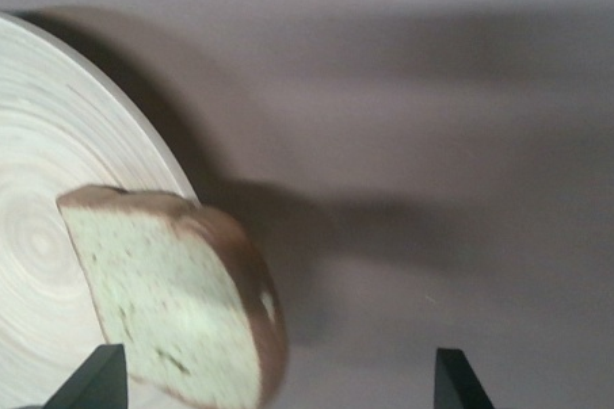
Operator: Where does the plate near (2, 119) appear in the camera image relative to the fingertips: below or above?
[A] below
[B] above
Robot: B
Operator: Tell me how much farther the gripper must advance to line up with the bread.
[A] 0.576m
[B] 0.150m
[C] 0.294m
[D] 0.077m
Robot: D
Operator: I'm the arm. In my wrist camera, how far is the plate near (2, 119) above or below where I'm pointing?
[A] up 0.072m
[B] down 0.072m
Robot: A
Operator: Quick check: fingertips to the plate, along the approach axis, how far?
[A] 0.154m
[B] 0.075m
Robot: A
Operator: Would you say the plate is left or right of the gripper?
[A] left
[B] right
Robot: A
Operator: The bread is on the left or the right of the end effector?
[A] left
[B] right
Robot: A
